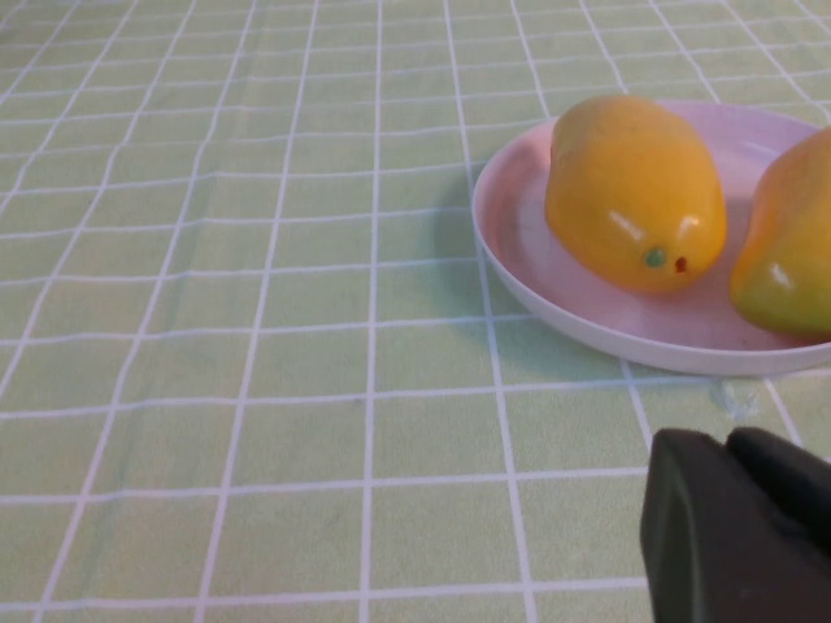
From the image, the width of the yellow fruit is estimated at 0.07 meters.
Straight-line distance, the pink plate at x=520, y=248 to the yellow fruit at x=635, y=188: 0.07 meters.
